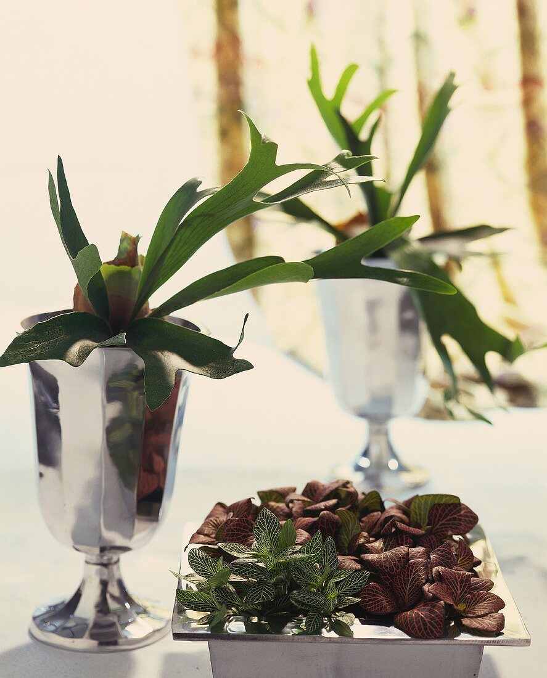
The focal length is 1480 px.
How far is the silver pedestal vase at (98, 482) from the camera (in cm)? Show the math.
Edge pixels: (108, 348), (108, 651)
Physical size ≈ 24.0 cm
Size in the image = 651 - 348 = 303 px
Depth = focal length * physical size / size in the image = 1480 * 24.0 / 303 = 117.2 cm
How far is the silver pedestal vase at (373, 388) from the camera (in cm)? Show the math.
Edge pixels: (362, 279), (390, 496)
Physical size ≈ 24.8 cm
Size in the image = sqrt((390 - 362)^2 + (496 - 279)^2) = 219 px
Depth = focal length * physical size / size in the image = 1480 * 24.8 / 219 = 167.6 cm
